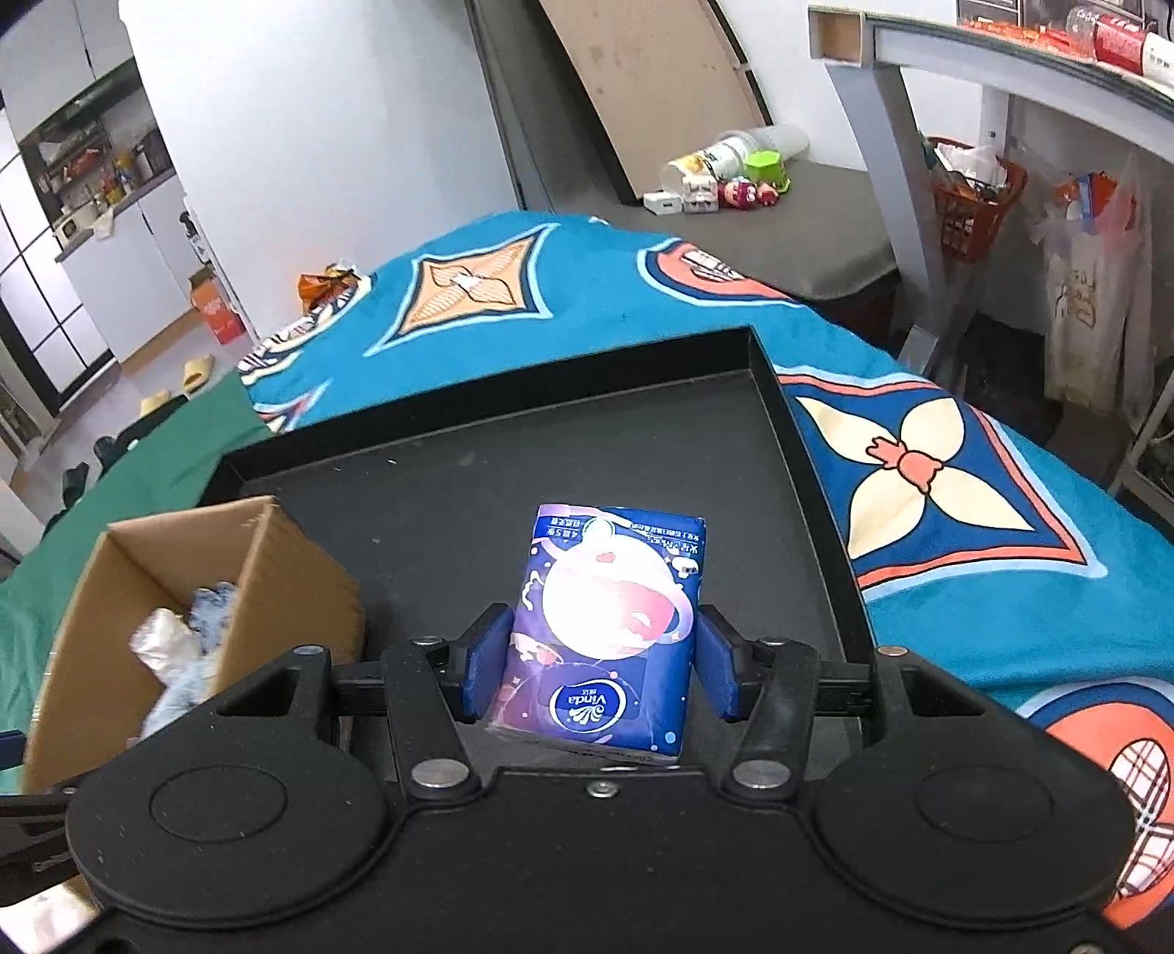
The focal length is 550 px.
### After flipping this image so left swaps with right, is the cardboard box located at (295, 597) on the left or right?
Right

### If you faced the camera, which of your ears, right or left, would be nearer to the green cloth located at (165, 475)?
Right

